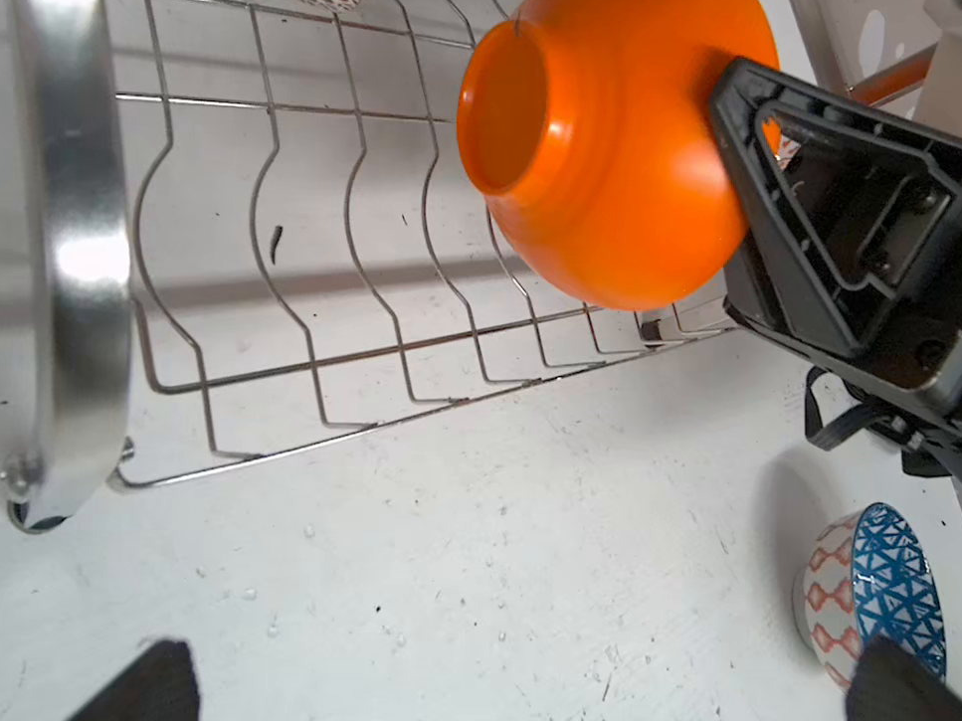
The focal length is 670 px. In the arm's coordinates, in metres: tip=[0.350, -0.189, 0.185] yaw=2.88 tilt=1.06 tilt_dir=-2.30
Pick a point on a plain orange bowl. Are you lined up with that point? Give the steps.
Plain orange bowl: at (610, 136)
Going straight down, the gripper lands at: (176, 640)
Gap right in the picture ≈ 0.046 m
Gap up in the picture ≈ 0.115 m
Picture right, in the arm's axes = (cos(yaw), sin(yaw)) = (cos(2.88), sin(2.88)) = (-0.966, 0.259)
Picture up, in the arm's axes = (-sin(yaw), cos(yaw)) = (-0.259, -0.966)
Move = gap right × picture right + gap up × picture up = 0.046 × (-0.966, 0.259) + 0.115 × (-0.259, -0.966) = (-0.074, -0.099) m
Goal = tip + move = (0.350, -0.189) + (-0.074, -0.099) = (0.276, -0.288) m
Length of the move = √((-0.074)² + (-0.099)²) = 0.124 m
Lined up (within 0.02 m)? 0.124 ≥ 0.02, so no
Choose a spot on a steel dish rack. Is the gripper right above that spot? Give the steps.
Steel dish rack: at (63, 116)
Going straight down, the gripper lands at: (176, 640)
Gap right in the picture ≈ -0.067 m
Gap up in the picture ≈ 0.069 m
Picture right, in the arm's axes = (cos(yaw), sin(yaw)) = (cos(2.88), sin(2.88)) = (-0.966, 0.259)
Picture up, in the arm's axes = (-sin(yaw), cos(yaw)) = (-0.259, -0.966)
Move = gap right × picture right + gap up × picture up = -0.067 × (-0.966, 0.259) + 0.069 × (-0.259, -0.966) = (0.047, -0.084) m
Goal = tip + move = (0.350, -0.189) + (0.047, -0.084) = (0.397, -0.273) m
Length of the move = √(0.047² + (-0.084)²) = 0.096 m
Lined up (within 0.02 m)? 0.096 ≥ 0.02, so no
